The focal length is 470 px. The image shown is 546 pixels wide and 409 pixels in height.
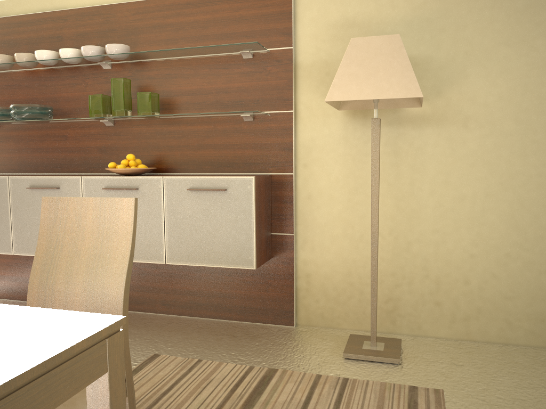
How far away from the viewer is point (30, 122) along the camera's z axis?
3463 millimetres

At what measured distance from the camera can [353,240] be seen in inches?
121

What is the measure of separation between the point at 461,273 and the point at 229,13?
7.35 ft

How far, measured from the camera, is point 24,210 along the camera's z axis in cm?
334

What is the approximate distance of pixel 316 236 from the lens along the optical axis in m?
3.15

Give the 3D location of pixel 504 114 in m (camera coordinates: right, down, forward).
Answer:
(1.35, -0.53, 2.76)

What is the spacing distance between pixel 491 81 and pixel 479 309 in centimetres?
137

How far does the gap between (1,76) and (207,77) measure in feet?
5.80

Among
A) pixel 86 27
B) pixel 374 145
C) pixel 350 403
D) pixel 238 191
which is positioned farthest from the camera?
pixel 86 27

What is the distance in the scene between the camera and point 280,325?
3.24m

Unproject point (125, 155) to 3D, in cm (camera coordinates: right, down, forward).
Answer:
(-108, -36, 346)

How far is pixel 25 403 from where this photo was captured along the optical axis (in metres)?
0.79

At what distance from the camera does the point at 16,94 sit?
3688 mm

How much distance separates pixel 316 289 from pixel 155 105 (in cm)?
165

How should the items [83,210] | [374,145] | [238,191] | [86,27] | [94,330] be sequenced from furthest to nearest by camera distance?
[86,27]
[238,191]
[374,145]
[83,210]
[94,330]

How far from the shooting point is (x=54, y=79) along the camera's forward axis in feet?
11.7

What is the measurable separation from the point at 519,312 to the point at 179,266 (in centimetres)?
224

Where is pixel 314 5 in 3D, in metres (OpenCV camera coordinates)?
(0.27, -1.27, 3.01)

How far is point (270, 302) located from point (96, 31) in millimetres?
2321

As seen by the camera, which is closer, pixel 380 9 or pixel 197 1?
pixel 380 9

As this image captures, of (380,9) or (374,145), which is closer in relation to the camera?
(374,145)

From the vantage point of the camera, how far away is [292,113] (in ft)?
10.1

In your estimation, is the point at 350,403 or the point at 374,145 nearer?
the point at 350,403
